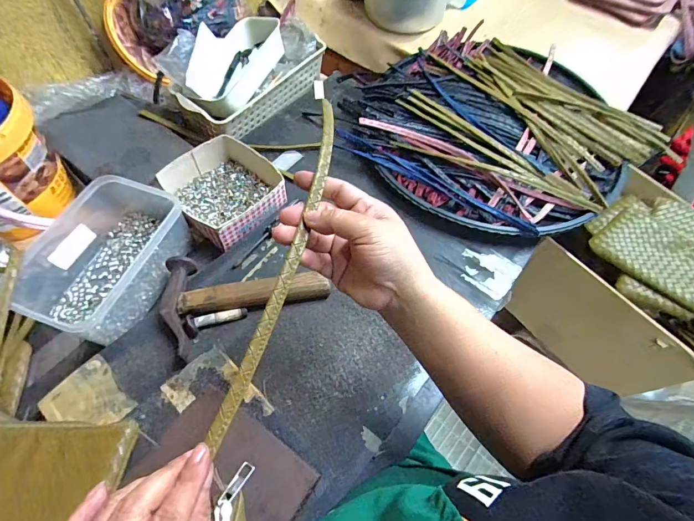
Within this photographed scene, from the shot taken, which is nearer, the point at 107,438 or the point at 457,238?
the point at 107,438

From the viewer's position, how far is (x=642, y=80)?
758mm

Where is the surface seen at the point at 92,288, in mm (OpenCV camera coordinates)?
(-331, 37, 483)

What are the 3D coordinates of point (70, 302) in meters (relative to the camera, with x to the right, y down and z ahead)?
(-0.351, 0.053, 0.470)

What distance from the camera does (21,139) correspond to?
0.467 m

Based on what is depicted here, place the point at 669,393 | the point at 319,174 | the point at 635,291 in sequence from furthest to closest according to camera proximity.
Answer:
the point at 669,393, the point at 635,291, the point at 319,174

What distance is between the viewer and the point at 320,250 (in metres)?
0.297

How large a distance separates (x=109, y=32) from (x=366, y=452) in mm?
746

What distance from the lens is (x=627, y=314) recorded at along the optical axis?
625 mm

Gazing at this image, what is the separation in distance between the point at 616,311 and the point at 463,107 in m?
0.438

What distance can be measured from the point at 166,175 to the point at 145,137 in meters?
0.135

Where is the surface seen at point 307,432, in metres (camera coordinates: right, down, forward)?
(-0.041, 0.181, 0.390)

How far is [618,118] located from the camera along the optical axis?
621mm

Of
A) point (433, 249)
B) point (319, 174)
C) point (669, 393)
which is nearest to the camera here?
point (319, 174)

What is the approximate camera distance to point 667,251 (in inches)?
24.57

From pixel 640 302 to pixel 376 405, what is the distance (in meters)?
0.517

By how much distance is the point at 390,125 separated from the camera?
597 mm

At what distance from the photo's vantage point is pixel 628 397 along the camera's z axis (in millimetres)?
718

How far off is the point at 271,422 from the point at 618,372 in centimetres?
68.5

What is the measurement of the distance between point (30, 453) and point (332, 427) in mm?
267

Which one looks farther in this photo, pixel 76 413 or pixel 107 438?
pixel 76 413

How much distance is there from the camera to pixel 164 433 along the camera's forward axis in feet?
1.142

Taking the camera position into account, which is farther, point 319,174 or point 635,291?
point 635,291
